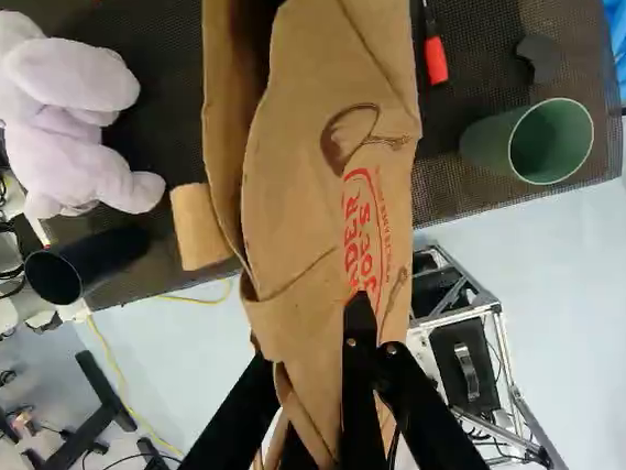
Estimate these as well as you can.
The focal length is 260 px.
- sensor-to-red-handled screwdriver at pixel column 436, row 59 distance: 0.379 m.
- the spot at column 458, row 238 depth: 1.091 m.
- further back: the spot at column 193, row 466 or the spot at column 518, row 129: The spot at column 518, row 129.
- the spot at column 72, row 239 camera distance: 0.577 m.
- the spot at column 35, row 392 distance to camera: 1.702 m.
- measured depth of the spot at column 533, row 280: 1.092 m.
- the spot at column 158, row 98 depth: 0.476 m.
